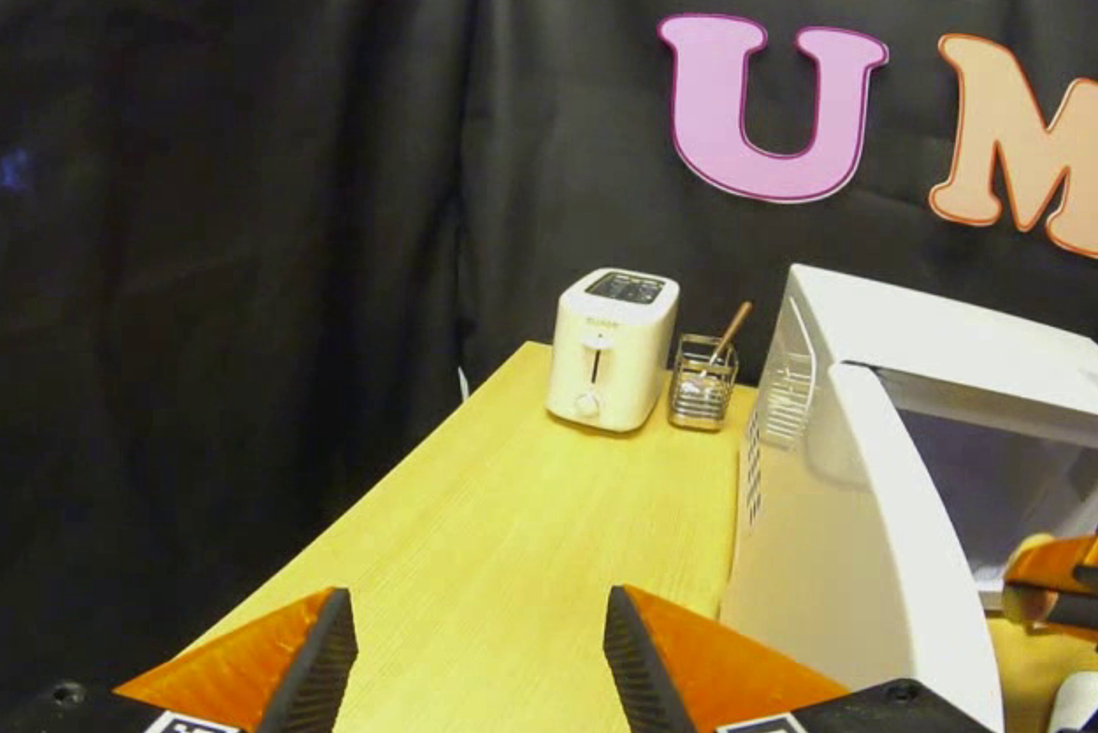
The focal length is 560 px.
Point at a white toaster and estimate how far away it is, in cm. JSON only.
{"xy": [612, 348], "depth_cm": 60.1}
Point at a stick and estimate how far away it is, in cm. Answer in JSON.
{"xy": [736, 324], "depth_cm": 72.7}
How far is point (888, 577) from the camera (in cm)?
14.2
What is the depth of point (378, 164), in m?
0.742
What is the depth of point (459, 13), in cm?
71.9
